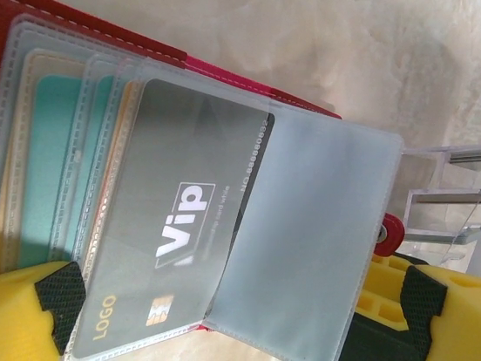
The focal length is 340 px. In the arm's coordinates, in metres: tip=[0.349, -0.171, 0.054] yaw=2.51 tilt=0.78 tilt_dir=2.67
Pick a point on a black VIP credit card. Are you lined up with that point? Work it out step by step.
Black VIP credit card: at (182, 221)
Where the gripper would land if lowered vertically: (181, 238)
Offset right in the image ≈ 0.001 m
Offset up in the image ≈ 0.006 m
Image right, in the arm's axes = (cos(yaw), sin(yaw)) = (cos(2.51), sin(2.51)) = (-0.807, 0.590)
Image up, in the arm's axes = (-sin(yaw), cos(yaw)) = (-0.590, -0.807)
Move = offset right · image right + offset up · image up = 0.001 · (-0.807, 0.590) + 0.006 · (-0.590, -0.807) = (-0.004, -0.004) m
Target = tip + move = (0.349, -0.171) + (-0.004, -0.004) = (0.345, -0.175) m
Length of the move = √((-0.004)² + (-0.004)²) = 0.006 m
Lined up (within 0.02 m)? 0.006 < 0.02, so yes
